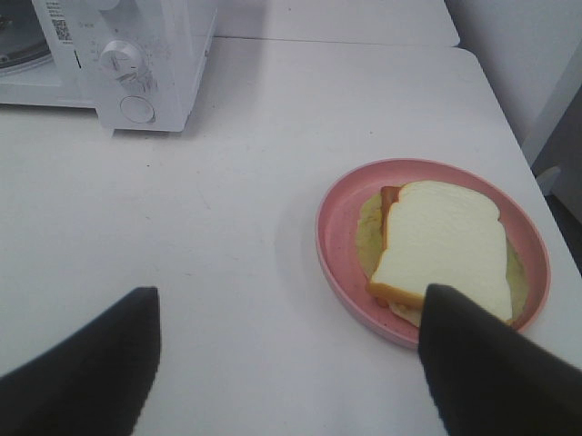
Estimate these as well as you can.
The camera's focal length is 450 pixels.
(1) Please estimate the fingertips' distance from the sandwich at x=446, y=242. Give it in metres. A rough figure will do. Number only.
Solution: 0.30
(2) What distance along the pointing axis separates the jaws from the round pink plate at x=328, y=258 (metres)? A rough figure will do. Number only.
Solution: 0.27
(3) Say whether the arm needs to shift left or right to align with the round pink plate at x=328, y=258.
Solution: right
